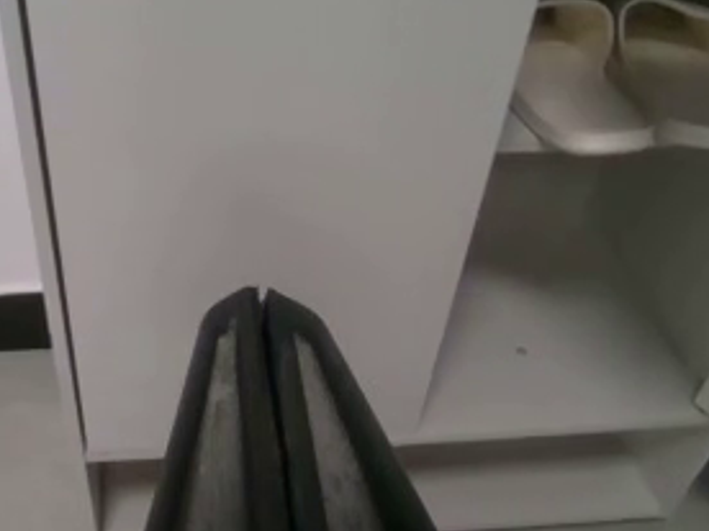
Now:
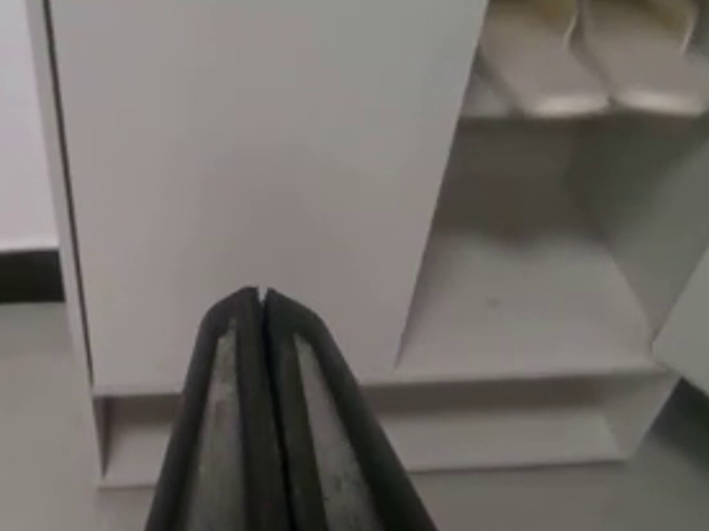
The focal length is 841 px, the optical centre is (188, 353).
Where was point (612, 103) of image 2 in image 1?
[657, 138]
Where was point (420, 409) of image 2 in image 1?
[444, 464]
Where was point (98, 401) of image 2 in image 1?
[92, 465]
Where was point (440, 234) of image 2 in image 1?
[471, 272]
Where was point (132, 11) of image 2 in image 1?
[122, 46]
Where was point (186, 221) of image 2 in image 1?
[186, 277]
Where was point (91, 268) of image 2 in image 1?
[80, 329]
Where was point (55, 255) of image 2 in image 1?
[45, 299]
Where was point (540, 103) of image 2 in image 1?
[577, 138]
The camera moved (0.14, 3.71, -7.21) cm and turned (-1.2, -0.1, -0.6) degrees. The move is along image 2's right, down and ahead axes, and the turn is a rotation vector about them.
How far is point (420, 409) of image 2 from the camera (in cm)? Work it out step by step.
In image 1: (444, 464)
Lens distortion: small
Corrected for the turn = (444, 464) rotated by (1.2, 0.1, 0.6) degrees = (444, 449)
Shift in y = 449 - 409 = 40 px
Pixels from centre = 449 - 353 = 96 px
Depth = (focal length * move down - pixels from centre * move ahead) / shift = (841 * 3.71 - 96 * (-7.21)) / 40 = (3120.11 - (-692.16)) / 40 = 3812.27 / 40 = 95.3 cm
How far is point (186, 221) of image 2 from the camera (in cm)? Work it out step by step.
In image 1: (186, 277)
Lens distortion: small
Corrected for the turn = (186, 277) rotated by (1.2, 0.1, 0.6) degrees = (188, 259)
Shift in y = 259 - 221 = 38 px
Pixels from centre = 259 - 353 = -94 px
Depth = (focal length * move down - pixels from centre * move ahead) / shift = (841 * 3.71 - (-94) * (-7.21)) / 38 = (3120.11 - 677.74) / 38 = 2442.37 / 38 = 64.3 cm
